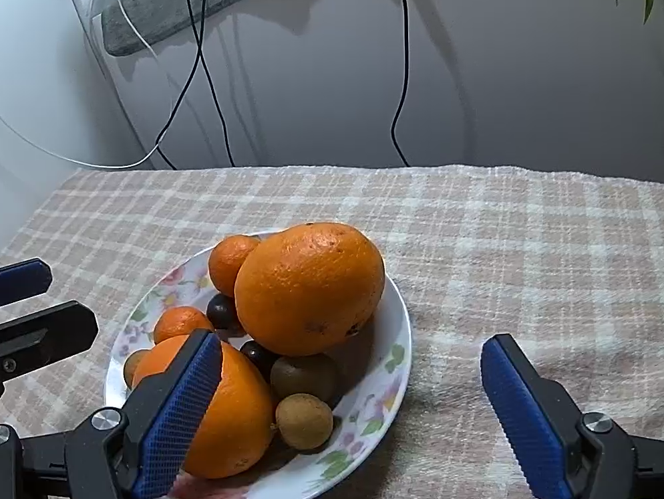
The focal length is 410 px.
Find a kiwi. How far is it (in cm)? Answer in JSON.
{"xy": [304, 375], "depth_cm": 19.0}
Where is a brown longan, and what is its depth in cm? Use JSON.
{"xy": [304, 420], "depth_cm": 16.4}
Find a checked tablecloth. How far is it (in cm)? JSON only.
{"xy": [579, 275], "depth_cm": 23.1}
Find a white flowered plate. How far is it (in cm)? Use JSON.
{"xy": [385, 382], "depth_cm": 18.2}
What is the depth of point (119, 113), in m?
0.60
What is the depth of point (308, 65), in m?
0.47
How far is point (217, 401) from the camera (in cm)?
15.3
